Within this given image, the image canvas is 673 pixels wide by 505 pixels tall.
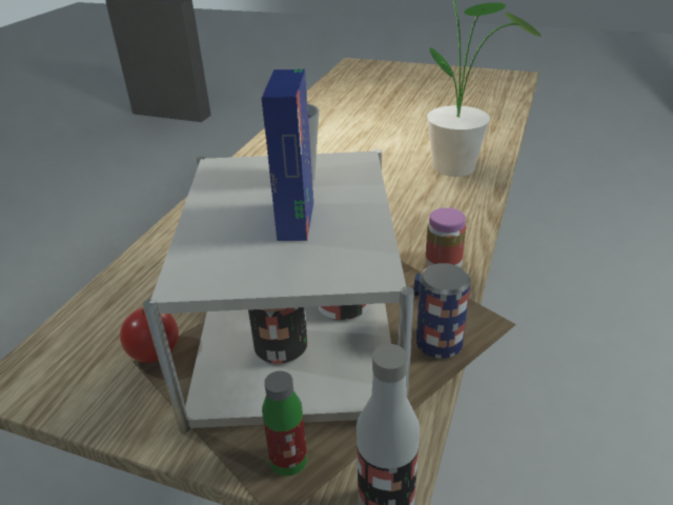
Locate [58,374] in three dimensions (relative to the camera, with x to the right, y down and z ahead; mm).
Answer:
(-389, 170, 820)

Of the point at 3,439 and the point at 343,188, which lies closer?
the point at 343,188

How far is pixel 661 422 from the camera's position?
59.21 inches

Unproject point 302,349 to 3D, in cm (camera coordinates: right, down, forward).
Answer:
(-4.7, 13.2, 79.9)

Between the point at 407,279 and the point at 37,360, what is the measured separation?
1.875 ft

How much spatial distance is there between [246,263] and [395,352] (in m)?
0.235

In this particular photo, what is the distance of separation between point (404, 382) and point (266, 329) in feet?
0.938

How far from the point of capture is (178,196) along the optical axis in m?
2.571

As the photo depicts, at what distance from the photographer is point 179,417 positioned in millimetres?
710

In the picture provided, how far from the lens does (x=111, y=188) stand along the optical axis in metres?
2.648

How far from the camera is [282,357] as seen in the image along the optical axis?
78.3 centimetres

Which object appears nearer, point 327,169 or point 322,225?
point 322,225

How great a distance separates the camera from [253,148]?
140.9cm

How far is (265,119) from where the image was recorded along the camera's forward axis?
61.6cm

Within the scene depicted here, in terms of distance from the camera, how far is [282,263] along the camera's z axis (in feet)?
2.189

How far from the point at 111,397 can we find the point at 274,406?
28.9 centimetres

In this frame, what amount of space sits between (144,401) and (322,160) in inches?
16.56

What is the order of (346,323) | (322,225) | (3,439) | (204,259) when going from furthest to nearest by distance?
1. (3,439)
2. (346,323)
3. (322,225)
4. (204,259)

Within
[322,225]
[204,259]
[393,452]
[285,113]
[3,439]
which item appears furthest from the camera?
[3,439]

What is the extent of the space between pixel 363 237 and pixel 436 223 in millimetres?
263

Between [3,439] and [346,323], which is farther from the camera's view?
[3,439]

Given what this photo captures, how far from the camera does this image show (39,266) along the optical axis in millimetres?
2166

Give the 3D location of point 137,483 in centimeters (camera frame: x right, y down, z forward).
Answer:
(-47.9, 55.4, 141.0)
